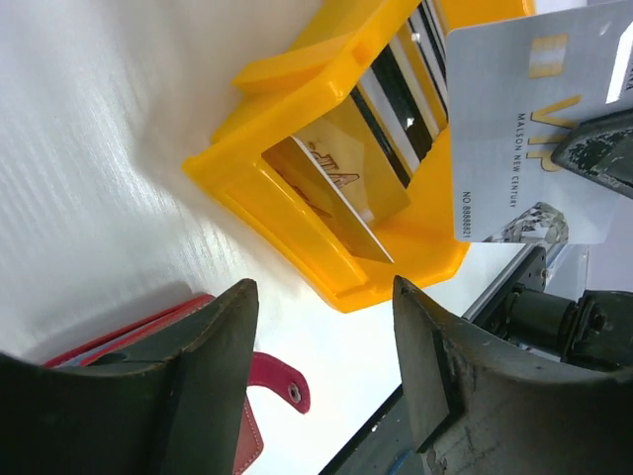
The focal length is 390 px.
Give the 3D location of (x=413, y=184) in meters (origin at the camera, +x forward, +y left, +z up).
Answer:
(0.226, -0.054, 0.031)

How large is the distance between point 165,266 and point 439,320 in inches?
4.90

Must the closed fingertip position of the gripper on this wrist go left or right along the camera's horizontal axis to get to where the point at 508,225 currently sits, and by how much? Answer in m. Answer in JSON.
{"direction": "right", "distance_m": 0.071}

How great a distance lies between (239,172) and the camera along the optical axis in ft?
0.47

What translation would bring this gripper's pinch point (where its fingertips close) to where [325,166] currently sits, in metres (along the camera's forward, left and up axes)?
(0.040, -0.001, 0.054)

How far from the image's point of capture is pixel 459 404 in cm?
7.3

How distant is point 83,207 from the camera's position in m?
0.15

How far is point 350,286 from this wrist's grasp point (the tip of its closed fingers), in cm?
5.7

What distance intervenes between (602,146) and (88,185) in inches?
6.89

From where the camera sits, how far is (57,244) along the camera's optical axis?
14.3cm

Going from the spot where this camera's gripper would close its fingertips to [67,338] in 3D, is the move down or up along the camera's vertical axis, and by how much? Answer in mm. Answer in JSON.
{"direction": "down", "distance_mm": 21}

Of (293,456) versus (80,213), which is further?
(293,456)

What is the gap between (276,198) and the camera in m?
0.16

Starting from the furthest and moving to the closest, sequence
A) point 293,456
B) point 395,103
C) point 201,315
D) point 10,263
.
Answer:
point 293,456
point 395,103
point 10,263
point 201,315

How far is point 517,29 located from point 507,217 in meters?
0.07

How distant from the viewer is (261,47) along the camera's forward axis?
18.3 centimetres

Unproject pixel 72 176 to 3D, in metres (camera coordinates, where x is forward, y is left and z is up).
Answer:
(0.142, 0.092, 0.023)

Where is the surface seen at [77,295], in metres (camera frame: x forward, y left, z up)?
(0.150, 0.096, -0.022)

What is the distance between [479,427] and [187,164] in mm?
125

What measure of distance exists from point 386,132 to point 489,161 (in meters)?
0.08

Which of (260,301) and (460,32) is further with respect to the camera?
(260,301)

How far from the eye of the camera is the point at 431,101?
22.4 centimetres

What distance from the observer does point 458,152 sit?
5.29 inches

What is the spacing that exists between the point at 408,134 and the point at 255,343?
0.14 meters

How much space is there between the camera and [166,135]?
0.16 m

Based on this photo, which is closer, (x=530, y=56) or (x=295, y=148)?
(x=530, y=56)

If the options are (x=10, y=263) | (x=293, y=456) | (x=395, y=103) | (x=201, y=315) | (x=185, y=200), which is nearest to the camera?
(x=201, y=315)
